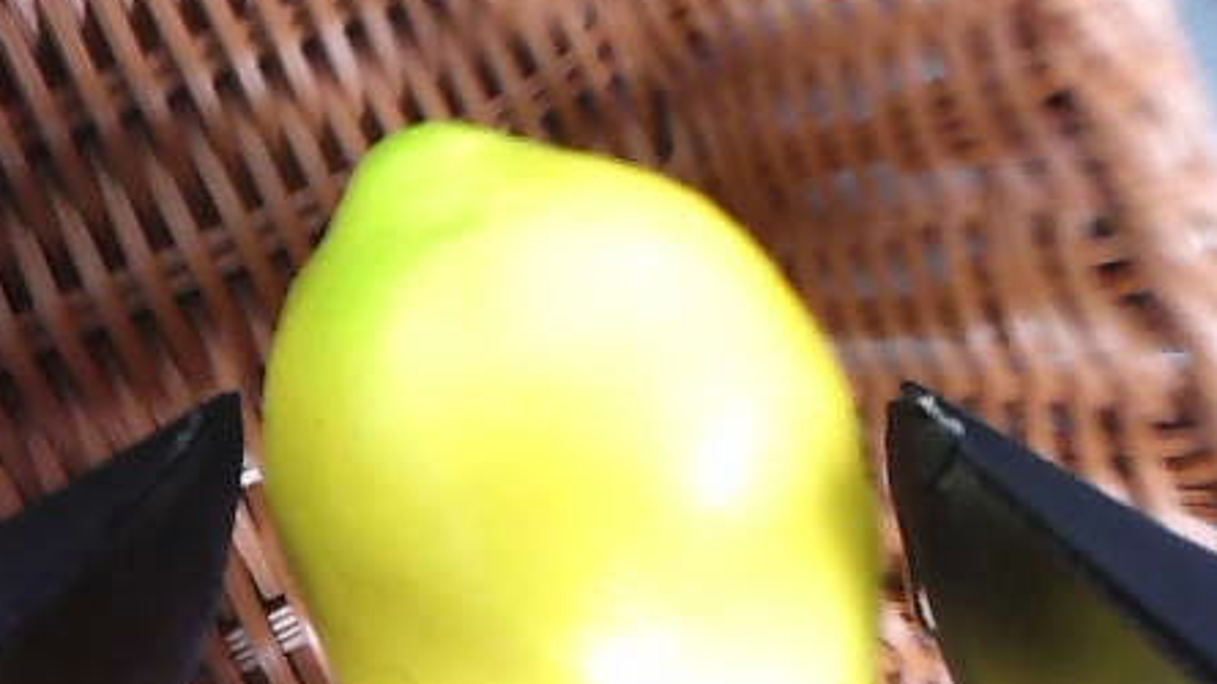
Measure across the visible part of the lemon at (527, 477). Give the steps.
Physical size ≈ 5.6 cm
Edge pixels: (269, 477), (871, 477)
Apparent size = 871 - 269 = 602 px
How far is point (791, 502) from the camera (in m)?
0.109
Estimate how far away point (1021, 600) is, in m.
0.104
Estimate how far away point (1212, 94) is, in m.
0.201
